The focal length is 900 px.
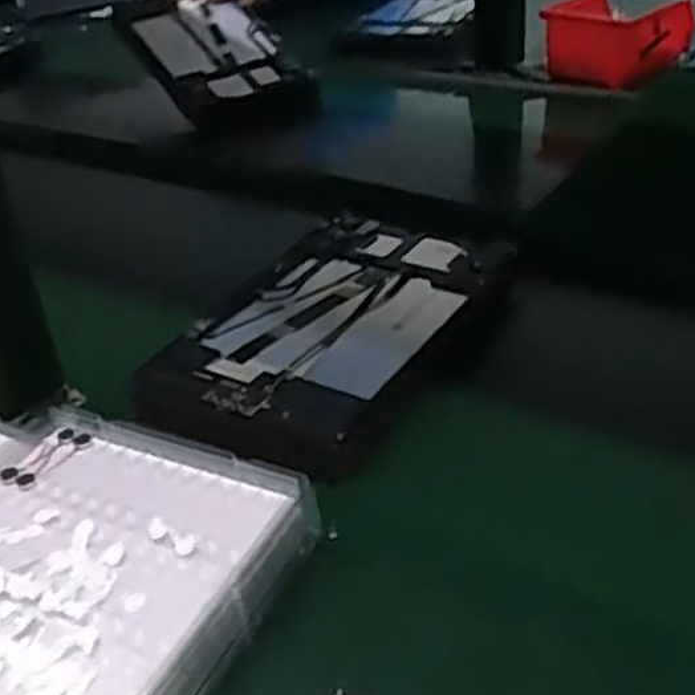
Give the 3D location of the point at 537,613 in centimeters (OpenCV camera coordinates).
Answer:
(8.5, 12.0, 40.9)

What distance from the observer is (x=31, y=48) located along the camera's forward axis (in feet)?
4.329

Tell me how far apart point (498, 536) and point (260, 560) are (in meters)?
0.121

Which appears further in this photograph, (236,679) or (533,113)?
(533,113)

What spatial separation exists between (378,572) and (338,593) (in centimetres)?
2.4

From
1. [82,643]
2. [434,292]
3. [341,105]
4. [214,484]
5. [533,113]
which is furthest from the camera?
[341,105]

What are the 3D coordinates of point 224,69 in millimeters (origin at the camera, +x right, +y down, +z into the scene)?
(-141, -319, 1030)

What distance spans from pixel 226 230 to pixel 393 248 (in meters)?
0.394

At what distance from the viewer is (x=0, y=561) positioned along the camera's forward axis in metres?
0.403

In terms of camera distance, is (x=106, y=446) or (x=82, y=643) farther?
(x=106, y=446)

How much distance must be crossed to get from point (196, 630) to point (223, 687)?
2.5 cm

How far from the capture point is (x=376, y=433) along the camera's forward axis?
0.488m

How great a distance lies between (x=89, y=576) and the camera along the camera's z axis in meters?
0.388

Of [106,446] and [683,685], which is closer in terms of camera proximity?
[683,685]

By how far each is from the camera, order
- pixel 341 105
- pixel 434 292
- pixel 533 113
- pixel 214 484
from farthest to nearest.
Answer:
pixel 341 105 → pixel 533 113 → pixel 434 292 → pixel 214 484

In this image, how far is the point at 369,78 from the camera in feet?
3.677

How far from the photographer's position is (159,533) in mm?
403

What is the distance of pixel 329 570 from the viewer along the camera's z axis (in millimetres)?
410

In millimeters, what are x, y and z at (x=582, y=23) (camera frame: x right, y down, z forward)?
(252, -348, 979)

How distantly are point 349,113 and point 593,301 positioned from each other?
2.088ft

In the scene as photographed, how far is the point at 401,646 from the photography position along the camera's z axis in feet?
1.314

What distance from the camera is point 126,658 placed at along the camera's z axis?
353 millimetres

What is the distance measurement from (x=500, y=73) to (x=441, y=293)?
54.8cm
